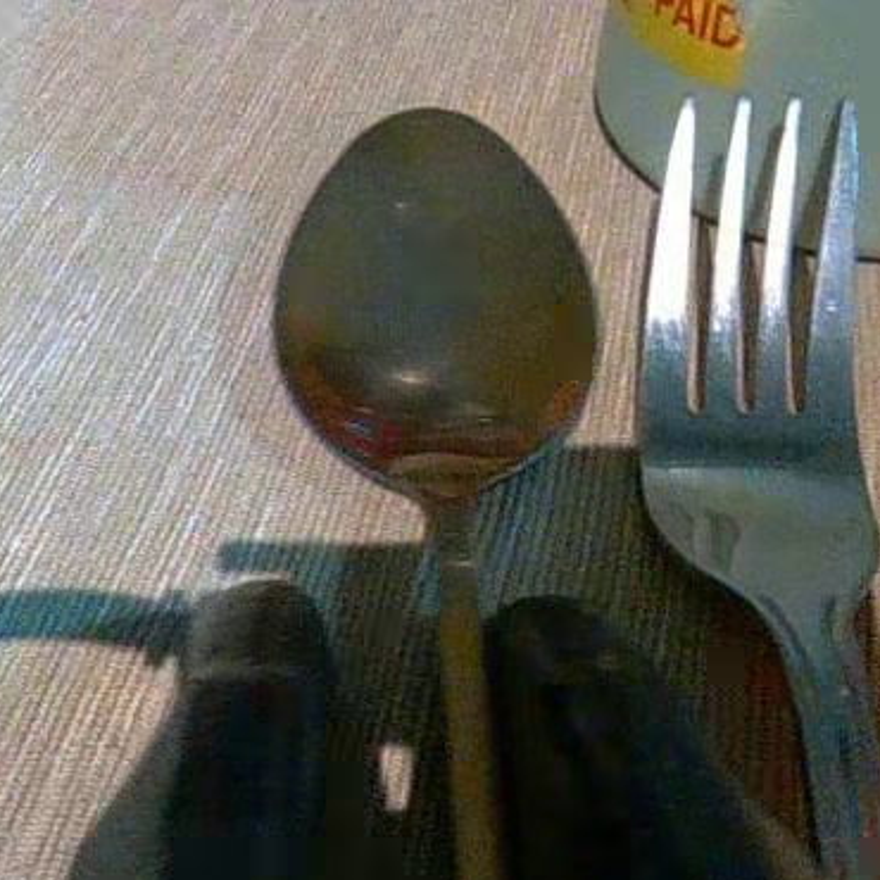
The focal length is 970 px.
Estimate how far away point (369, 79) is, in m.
0.17
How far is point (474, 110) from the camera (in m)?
0.16
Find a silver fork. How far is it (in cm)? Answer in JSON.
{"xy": [757, 493], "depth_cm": 11.1}
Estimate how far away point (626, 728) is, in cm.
7.7
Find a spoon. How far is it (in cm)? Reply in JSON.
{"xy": [434, 308], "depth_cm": 12.9}
